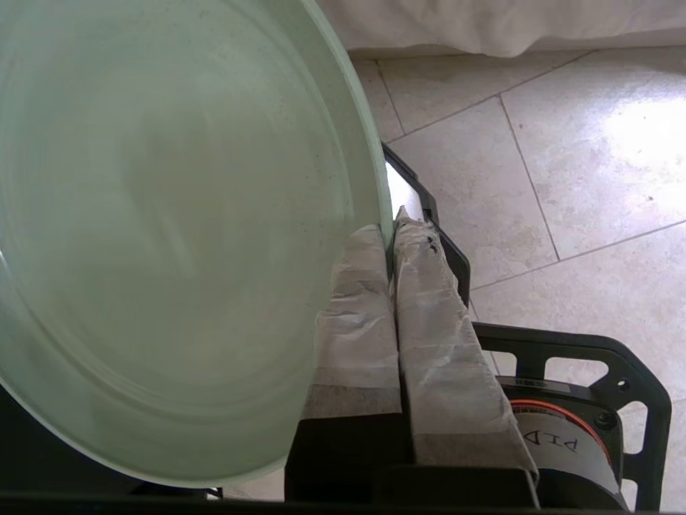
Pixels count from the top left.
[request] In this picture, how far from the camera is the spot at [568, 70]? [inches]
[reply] 32.5 in
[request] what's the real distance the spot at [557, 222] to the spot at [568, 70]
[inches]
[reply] 10.9 in
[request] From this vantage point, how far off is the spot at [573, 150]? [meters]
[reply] 0.856 m
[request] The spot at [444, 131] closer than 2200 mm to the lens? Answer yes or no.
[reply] yes
